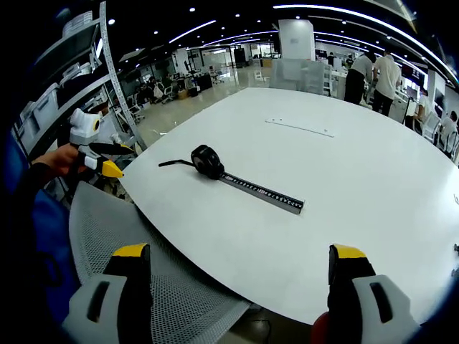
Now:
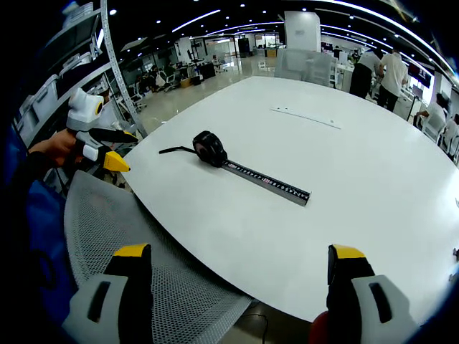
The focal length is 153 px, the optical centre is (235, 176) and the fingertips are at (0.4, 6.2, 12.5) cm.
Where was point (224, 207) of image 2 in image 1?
[222, 217]
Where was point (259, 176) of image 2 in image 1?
[255, 187]
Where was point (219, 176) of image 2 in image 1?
[217, 188]
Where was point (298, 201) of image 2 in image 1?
[293, 210]
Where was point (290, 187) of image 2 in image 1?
[284, 197]
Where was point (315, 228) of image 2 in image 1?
[310, 234]
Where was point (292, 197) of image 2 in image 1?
[287, 206]
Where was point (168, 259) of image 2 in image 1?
[168, 266]
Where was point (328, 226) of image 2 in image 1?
[323, 232]
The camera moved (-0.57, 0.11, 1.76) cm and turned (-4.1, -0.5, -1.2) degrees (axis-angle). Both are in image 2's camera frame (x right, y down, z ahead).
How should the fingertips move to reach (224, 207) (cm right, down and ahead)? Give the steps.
Match in image 1: (222, 217)
Lens distortion: small
With the camera's turn undone = (222, 217) rotated by (4.1, 0.5, 1.2) degrees = (223, 205)
Shift in y = 205 - 207 = -2 px, too small to triangulate
Depth ≈ 31.8 cm
Right of the camera ≈ -2.2 cm
Down from the camera ≈ 6.6 cm
From the fingertips = (right, down, depth) - fingertips = (-2.2, 6.6, 31.8) - (0.4, 6.2, 12.5) = (-2.6, 0.4, 19.3) cm
Would closing now pinch that exact spot? no
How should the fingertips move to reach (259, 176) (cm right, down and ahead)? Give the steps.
Match in image 1: (255, 187)
Lens distortion: small
With the camera's turn undone = (255, 187) rotated by (4.1, 0.5, 1.2) degrees = (256, 176)
Shift in x = 256 - 259 = -3 px, too small to triangulate
Depth ≈ 34.5 cm
Right of the camera ≈ 5.7 cm
Down from the camera ≈ 0.0 cm
From the fingertips = (right, down, depth) - fingertips = (5.7, 0.0, 34.5) - (0.4, 6.2, 12.5) = (5.3, -6.2, 22.0) cm
Would closing now pinch that exact spot? no
